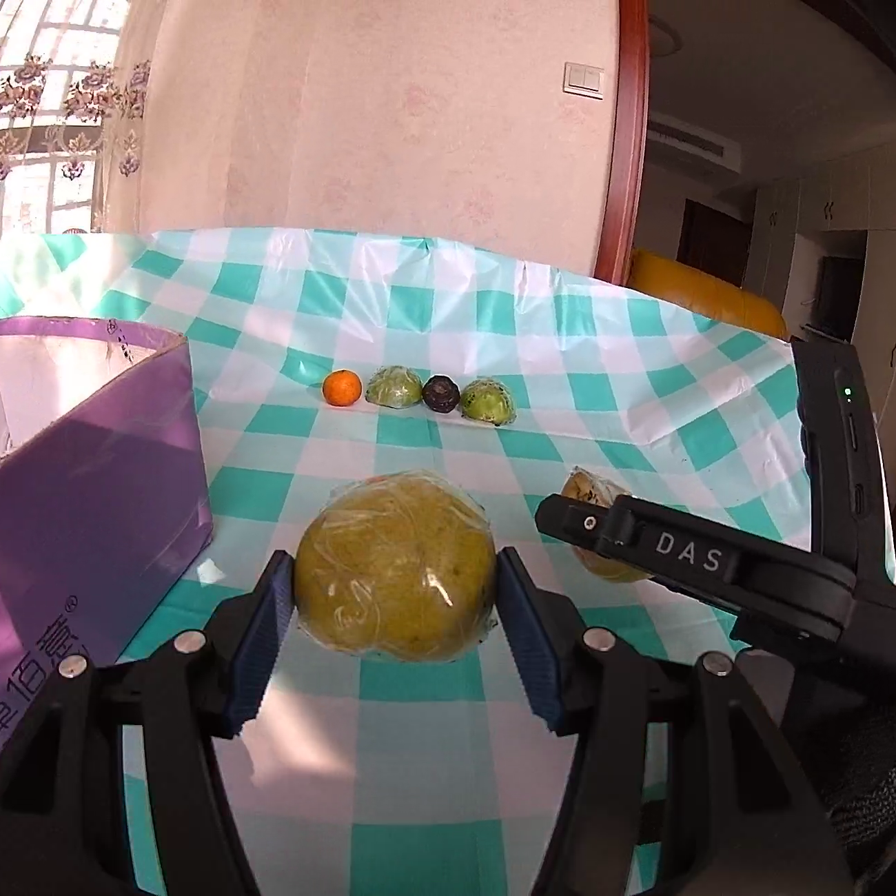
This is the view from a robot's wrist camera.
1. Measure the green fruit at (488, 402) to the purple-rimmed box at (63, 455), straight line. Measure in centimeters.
37.0 cm
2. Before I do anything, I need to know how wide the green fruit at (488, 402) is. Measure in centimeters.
5.6 cm
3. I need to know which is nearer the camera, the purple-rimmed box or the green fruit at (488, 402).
The purple-rimmed box
